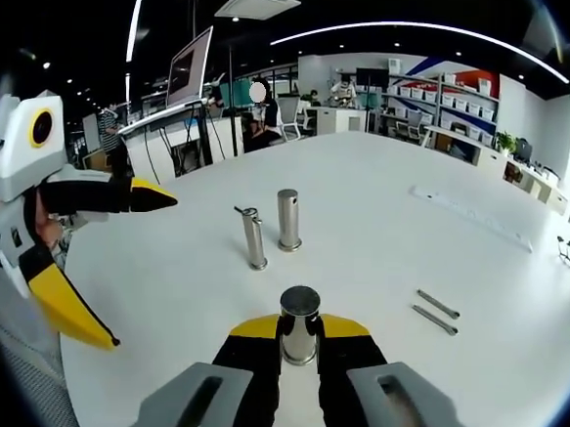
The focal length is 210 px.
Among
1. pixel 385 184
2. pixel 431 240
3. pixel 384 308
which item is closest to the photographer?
pixel 384 308

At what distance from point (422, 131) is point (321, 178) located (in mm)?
4575

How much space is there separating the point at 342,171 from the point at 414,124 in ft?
15.684

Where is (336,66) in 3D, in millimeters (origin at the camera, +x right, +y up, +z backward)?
(1424, 4155, -4629)

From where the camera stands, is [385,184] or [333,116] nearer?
[385,184]

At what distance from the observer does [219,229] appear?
0.258 metres

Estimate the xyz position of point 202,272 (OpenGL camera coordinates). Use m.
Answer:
(-0.084, -0.059, -0.194)

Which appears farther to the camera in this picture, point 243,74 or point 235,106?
point 243,74

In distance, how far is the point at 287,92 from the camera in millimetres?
5176

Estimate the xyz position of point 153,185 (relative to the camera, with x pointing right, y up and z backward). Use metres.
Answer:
(-0.115, 0.026, -0.154)

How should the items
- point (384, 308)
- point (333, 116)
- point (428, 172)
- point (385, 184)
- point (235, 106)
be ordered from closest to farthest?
point (384, 308), point (385, 184), point (428, 172), point (235, 106), point (333, 116)

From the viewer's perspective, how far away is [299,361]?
112 mm

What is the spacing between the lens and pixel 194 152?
2411mm

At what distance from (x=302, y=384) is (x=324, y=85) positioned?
6.289 meters

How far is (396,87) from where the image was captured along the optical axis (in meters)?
3.832

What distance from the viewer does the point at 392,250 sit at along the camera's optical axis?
0.686 feet

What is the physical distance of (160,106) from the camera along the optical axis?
3434mm

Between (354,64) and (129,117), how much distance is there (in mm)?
5591

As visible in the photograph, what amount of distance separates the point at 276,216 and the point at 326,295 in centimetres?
14.0

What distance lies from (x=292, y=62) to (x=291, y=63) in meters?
0.050

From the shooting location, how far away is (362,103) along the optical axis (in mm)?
3678

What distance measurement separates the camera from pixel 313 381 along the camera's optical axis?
102 millimetres

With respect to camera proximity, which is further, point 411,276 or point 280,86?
point 280,86
